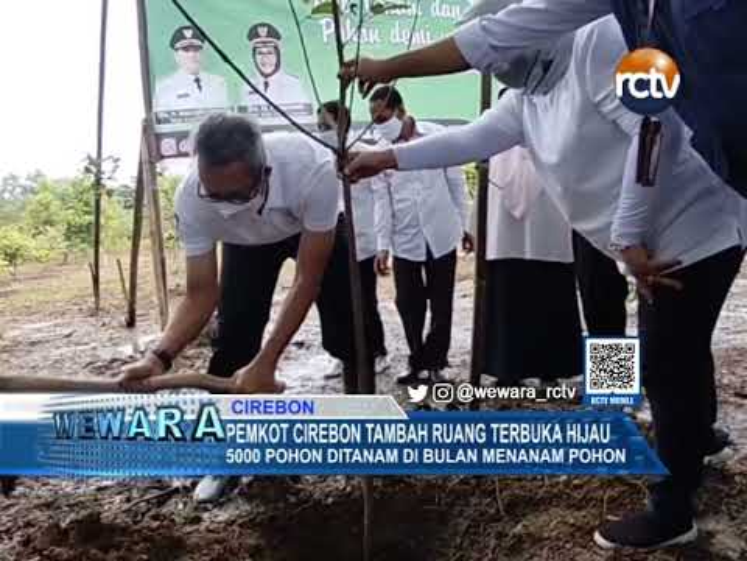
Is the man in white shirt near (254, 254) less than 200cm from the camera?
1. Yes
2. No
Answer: 2
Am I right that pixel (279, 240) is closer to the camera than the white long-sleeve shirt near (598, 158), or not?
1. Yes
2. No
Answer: 2
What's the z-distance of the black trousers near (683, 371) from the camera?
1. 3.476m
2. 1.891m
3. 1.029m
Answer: 1
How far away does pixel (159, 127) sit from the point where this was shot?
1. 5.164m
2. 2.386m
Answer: 1
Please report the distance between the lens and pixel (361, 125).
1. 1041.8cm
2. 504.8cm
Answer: 2
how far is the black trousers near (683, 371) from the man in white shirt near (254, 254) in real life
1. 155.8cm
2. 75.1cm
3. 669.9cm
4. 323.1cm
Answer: 1
